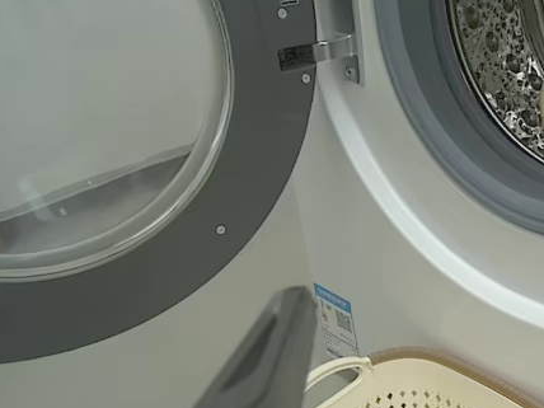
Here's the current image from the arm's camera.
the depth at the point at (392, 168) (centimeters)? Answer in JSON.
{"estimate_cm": 57.3}
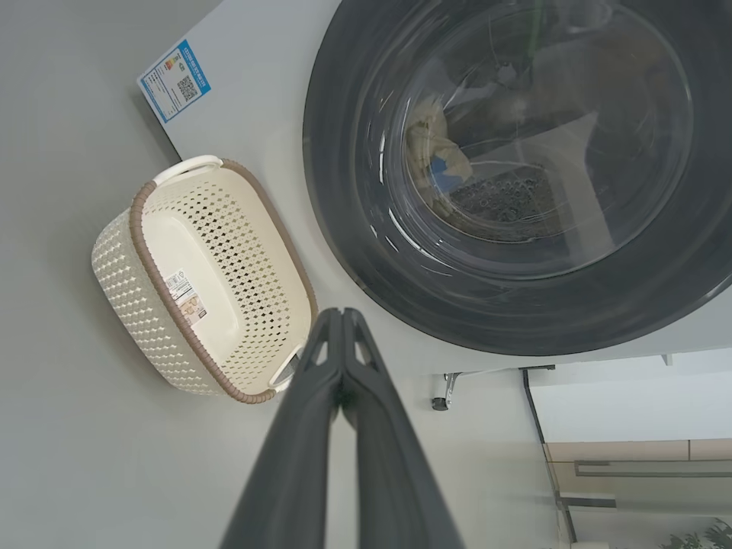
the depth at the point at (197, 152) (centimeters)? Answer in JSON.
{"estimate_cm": 50.0}
